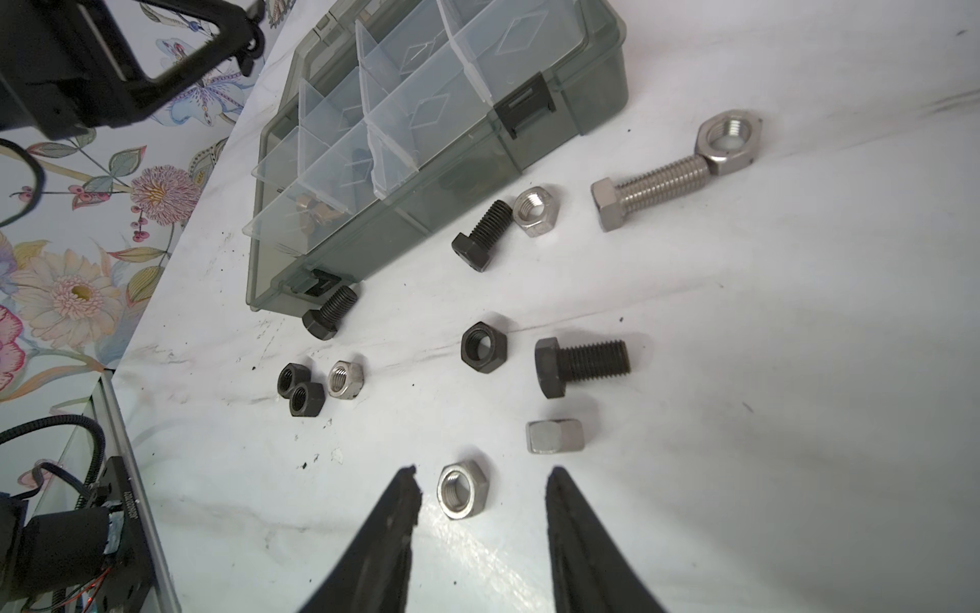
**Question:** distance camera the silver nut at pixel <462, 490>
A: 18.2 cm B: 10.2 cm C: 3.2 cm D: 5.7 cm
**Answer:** A

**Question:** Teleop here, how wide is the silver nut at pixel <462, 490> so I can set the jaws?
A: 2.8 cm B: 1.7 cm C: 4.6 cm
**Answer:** A

